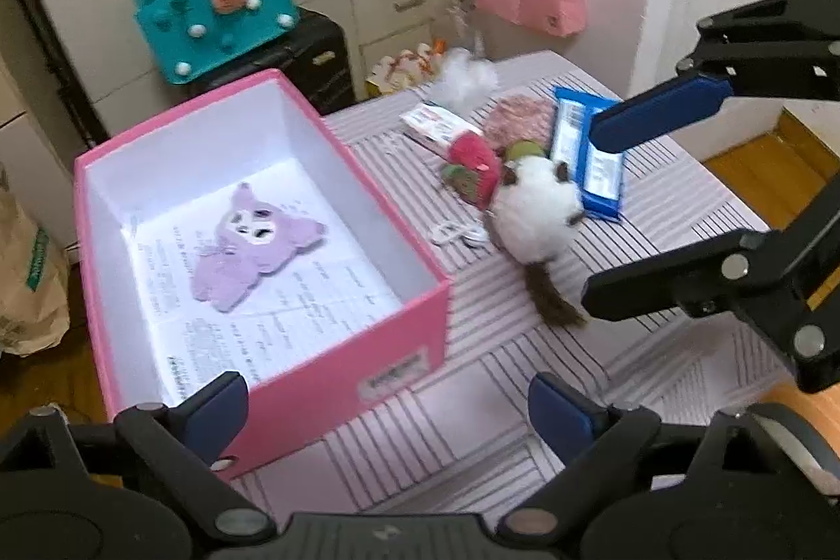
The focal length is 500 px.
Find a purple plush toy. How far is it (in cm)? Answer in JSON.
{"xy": [258, 235], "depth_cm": 39.8}
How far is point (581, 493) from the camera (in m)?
0.065
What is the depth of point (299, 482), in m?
0.311
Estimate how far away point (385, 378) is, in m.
0.306
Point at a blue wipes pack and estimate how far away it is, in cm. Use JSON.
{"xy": [596, 172], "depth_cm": 42.8}
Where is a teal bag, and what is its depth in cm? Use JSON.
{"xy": [210, 8], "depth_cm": 80.3}
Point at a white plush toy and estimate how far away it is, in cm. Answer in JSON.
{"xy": [534, 211], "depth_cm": 36.6}
